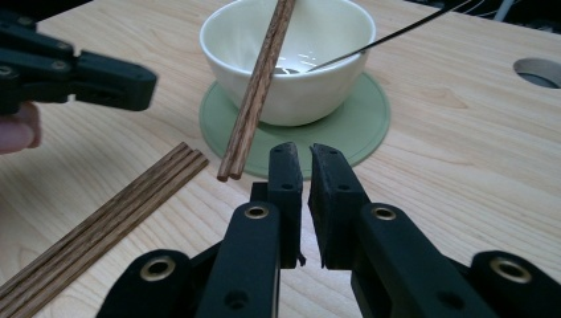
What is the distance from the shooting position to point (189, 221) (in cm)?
18.4

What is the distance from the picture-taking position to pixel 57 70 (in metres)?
0.138

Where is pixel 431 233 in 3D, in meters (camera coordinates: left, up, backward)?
(-0.091, -0.045, -0.171)

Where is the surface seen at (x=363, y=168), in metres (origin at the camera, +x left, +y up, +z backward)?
(-0.059, -0.007, -0.204)

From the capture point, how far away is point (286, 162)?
0.089m

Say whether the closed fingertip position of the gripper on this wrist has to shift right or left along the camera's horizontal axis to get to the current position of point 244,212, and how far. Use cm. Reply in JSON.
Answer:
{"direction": "left", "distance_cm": 1.7}

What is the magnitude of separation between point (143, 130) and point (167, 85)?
62mm

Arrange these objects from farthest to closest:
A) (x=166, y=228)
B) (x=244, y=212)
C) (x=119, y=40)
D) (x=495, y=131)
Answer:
(x=119, y=40) → (x=495, y=131) → (x=166, y=228) → (x=244, y=212)

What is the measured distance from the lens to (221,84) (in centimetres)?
19.5

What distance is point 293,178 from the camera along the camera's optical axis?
80 mm

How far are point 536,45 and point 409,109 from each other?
0.180 metres

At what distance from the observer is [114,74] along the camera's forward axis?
156mm

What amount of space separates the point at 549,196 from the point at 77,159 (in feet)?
1.098

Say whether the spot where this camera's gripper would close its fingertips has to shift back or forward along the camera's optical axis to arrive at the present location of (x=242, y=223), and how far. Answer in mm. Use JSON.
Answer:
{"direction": "back", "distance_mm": 47}

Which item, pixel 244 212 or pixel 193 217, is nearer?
pixel 244 212

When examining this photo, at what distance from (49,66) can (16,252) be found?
0.121 meters

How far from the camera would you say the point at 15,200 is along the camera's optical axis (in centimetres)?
20.1

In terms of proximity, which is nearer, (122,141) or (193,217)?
(193,217)

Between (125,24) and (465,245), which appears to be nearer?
(465,245)

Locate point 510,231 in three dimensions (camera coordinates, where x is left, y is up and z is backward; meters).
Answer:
(-0.137, -0.043, -0.170)

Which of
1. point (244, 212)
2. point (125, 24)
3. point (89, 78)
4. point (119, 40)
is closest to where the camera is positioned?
point (244, 212)

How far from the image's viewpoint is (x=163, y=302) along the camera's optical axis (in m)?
0.049

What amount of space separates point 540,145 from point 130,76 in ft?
0.930

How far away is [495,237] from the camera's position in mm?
168

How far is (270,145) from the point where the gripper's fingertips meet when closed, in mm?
108

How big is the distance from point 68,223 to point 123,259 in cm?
5.2

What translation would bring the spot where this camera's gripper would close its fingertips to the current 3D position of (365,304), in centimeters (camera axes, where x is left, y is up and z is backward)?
(-1.2, -2.8, 4.5)
